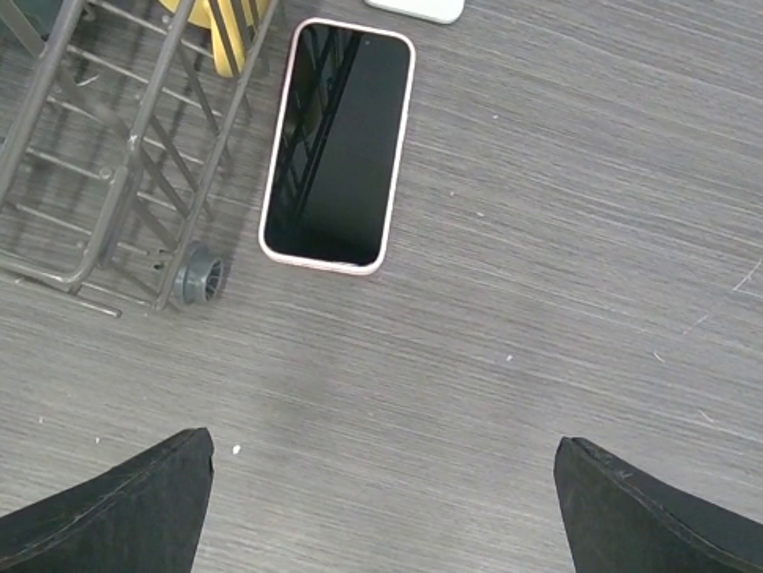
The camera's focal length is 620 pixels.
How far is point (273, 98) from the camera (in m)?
0.38
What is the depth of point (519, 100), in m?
0.39
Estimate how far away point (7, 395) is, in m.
0.35
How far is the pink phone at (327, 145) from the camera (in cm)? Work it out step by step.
True size: about 7.5 cm
Opposite edges: (274, 136), (398, 157)
Size in the image = sqrt((398 - 274)^2 + (157 - 136)^2) = 126 px
Distance from the camera = focal length * true size / size in the image = 620 * 7.5 / 126 = 36.9 cm
